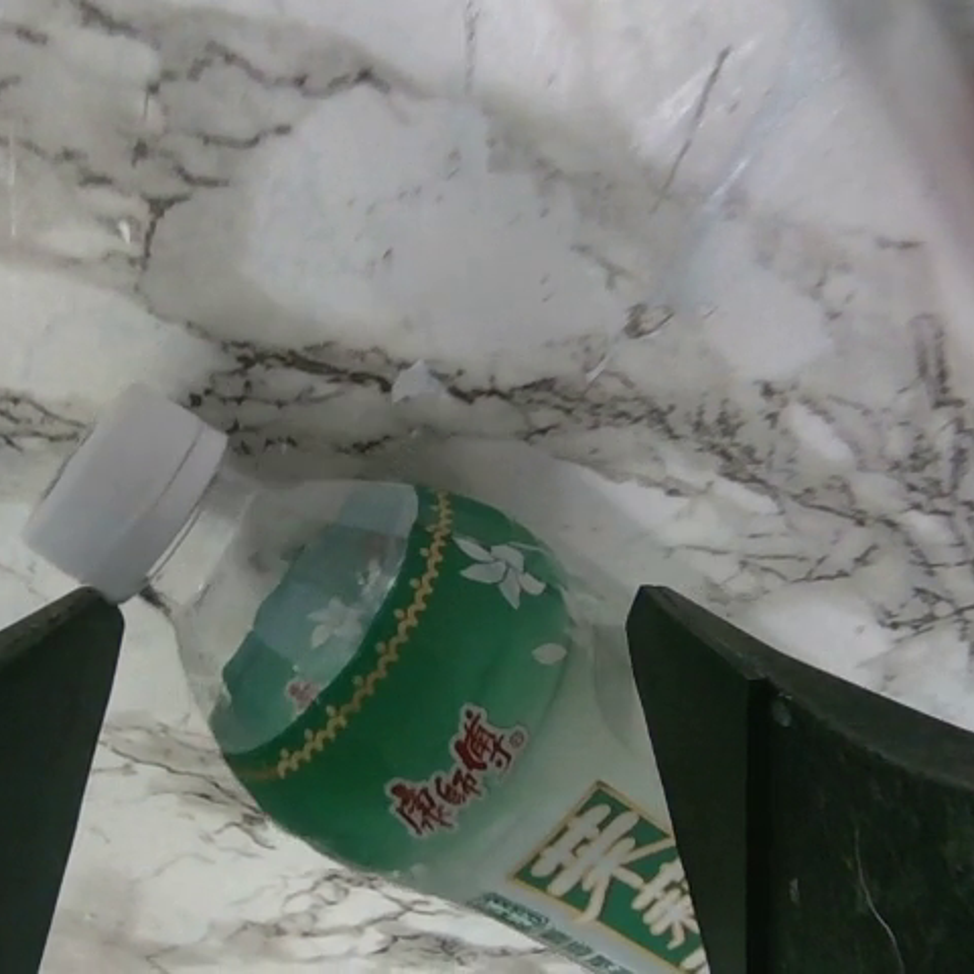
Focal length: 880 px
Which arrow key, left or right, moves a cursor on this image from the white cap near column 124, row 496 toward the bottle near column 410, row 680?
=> right
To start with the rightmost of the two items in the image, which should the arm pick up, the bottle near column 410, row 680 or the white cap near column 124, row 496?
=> the bottle
